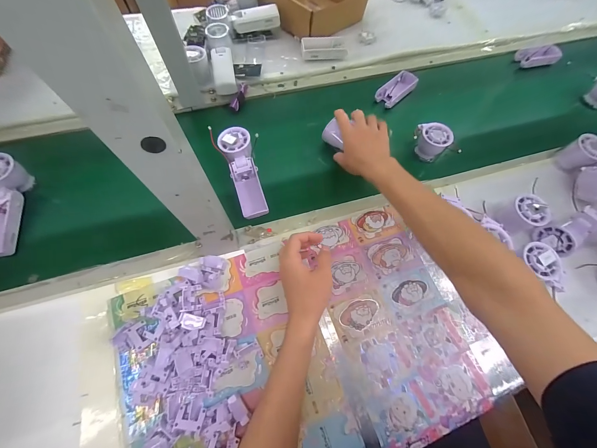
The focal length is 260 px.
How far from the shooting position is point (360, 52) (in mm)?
626

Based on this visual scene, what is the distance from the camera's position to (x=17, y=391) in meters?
0.349

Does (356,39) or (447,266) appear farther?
(356,39)

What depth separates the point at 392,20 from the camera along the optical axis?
67.2 centimetres

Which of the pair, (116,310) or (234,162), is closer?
(116,310)

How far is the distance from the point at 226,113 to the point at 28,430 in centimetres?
59.3

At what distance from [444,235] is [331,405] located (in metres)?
0.269

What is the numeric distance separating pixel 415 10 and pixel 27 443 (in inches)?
46.06

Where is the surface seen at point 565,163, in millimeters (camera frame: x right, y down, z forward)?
(533, -121, 512)

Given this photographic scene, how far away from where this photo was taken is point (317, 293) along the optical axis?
0.330 metres

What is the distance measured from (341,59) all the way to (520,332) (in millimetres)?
632

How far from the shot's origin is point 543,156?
0.543 m

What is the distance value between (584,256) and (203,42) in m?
0.830

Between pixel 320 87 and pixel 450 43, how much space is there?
381 mm

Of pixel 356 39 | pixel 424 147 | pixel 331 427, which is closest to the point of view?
pixel 331 427

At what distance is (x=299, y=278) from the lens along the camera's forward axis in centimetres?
33.0

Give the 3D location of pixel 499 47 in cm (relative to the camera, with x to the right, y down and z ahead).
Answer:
(52.3, -45.7, 66.5)

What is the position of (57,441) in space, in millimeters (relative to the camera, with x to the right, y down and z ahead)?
(-333, 301, 353)

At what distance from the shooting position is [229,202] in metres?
0.510

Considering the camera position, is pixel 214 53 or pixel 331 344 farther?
pixel 214 53

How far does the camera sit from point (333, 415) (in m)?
0.345

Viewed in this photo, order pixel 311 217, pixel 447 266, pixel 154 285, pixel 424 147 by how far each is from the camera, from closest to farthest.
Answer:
pixel 447 266
pixel 154 285
pixel 311 217
pixel 424 147

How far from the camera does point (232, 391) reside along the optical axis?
1.142 ft
